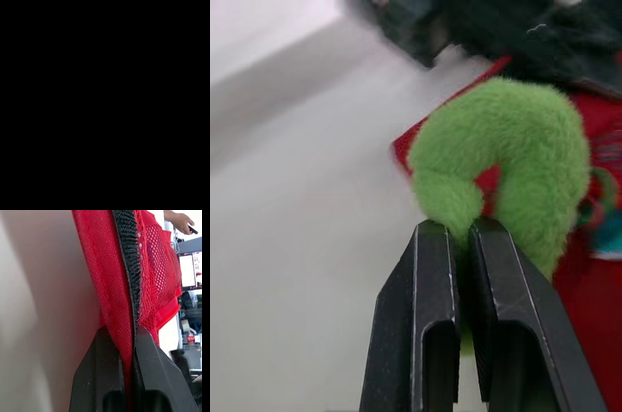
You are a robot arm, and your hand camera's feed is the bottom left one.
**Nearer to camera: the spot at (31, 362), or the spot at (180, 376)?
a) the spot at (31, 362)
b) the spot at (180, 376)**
b)

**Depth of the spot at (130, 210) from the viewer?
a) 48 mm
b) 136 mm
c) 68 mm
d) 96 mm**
c)

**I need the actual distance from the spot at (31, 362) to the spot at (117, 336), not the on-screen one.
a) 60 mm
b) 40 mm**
b)

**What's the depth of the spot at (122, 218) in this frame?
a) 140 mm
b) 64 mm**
b)

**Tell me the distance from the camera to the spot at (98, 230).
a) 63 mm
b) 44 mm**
a)

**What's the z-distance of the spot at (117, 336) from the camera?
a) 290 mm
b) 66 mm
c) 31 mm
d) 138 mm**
b)

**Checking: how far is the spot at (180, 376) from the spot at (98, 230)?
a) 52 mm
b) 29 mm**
a)

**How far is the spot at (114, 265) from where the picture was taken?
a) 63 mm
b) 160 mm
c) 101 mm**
a)

